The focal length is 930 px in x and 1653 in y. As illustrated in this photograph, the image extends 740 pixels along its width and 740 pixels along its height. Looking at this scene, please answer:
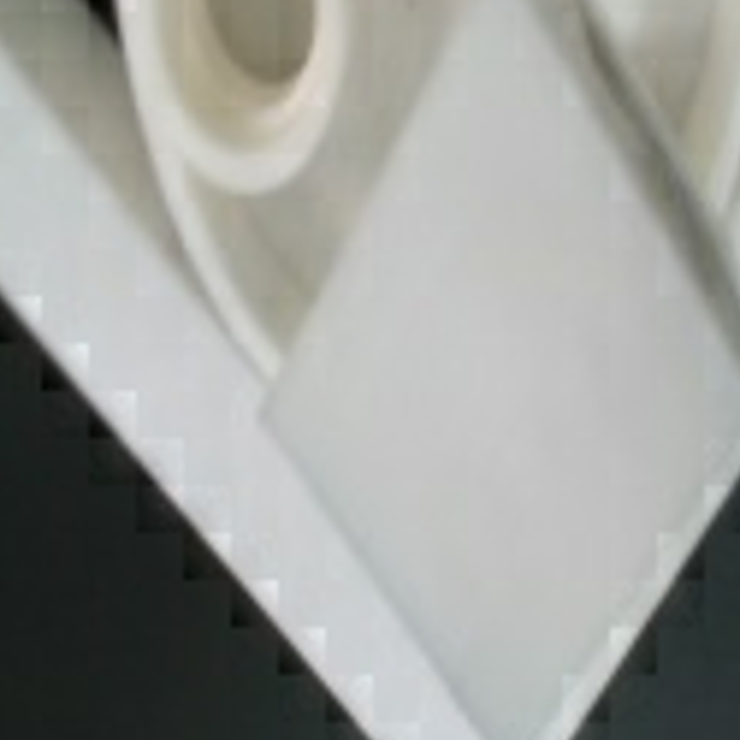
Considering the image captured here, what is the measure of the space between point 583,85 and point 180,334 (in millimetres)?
94

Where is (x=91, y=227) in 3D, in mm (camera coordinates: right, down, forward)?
(-45, -13, 159)

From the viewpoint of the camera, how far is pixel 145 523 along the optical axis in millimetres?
207

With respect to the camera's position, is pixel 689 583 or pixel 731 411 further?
pixel 689 583

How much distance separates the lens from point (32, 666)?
218 millimetres

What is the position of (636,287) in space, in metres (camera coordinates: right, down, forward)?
(0.026, -0.005, 0.088)

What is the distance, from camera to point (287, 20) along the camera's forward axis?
0.565 feet

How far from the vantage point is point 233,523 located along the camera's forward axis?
6.65 inches

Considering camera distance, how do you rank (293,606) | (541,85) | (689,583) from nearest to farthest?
(541,85), (293,606), (689,583)

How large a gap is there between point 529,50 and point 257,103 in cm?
9.1

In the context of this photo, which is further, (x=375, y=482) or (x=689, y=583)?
(x=689, y=583)

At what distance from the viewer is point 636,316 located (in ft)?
0.290

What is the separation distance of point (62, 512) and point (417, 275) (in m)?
0.139

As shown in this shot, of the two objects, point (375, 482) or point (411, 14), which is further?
point (411, 14)

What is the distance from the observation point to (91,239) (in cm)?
16.0

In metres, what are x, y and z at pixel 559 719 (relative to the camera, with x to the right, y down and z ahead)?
(0.036, 0.037, 0.173)

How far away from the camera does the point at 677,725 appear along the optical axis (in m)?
0.207

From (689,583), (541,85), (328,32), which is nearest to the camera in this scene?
(541,85)

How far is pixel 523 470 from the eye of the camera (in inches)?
3.67

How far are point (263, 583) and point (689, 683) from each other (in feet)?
0.322

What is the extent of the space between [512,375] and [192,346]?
84 millimetres

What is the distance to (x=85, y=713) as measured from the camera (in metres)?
0.220
